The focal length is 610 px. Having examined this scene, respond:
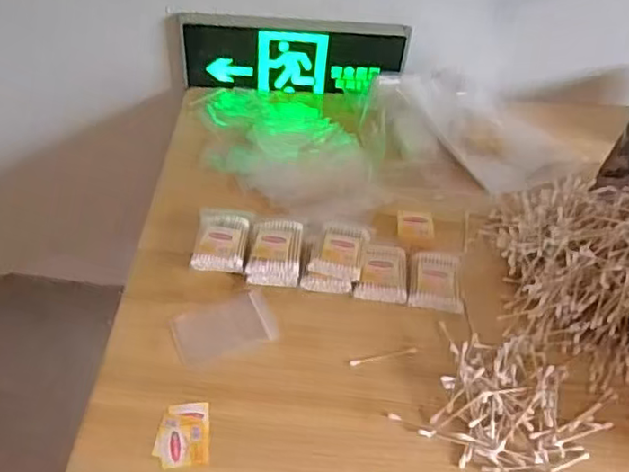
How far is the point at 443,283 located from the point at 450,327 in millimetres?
53

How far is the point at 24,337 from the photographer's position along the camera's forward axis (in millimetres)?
1258

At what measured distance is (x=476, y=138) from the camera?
2.731ft

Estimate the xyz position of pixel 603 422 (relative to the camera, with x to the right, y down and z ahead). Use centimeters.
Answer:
(27.2, 17.6, 59.1)

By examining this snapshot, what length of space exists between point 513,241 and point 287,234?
0.258m

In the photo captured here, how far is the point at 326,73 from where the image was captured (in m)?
0.949

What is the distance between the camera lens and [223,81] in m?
0.948

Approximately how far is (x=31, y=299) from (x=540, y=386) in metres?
1.093

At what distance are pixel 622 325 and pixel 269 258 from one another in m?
0.376

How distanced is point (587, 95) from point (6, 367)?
3.930 feet

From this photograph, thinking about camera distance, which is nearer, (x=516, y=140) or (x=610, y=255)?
(x=610, y=255)

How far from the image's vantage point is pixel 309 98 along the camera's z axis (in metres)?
0.960

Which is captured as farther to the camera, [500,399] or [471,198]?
[471,198]

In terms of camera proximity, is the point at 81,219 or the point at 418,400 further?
the point at 81,219

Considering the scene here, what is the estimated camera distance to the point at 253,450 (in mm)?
554

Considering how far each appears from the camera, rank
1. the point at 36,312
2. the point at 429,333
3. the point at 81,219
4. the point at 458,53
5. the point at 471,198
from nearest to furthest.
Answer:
the point at 429,333
the point at 471,198
the point at 458,53
the point at 36,312
the point at 81,219

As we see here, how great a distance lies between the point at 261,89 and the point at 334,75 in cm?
11.4

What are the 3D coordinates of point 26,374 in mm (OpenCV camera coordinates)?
(-604, 290, 1234)

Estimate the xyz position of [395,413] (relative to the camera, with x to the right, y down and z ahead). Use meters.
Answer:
(0.077, 0.169, 0.583)

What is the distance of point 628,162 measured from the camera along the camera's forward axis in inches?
28.51

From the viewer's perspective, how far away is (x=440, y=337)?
2.115 ft

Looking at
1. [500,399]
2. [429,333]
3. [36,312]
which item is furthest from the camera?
[36,312]

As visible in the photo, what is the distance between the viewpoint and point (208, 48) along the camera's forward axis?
921mm
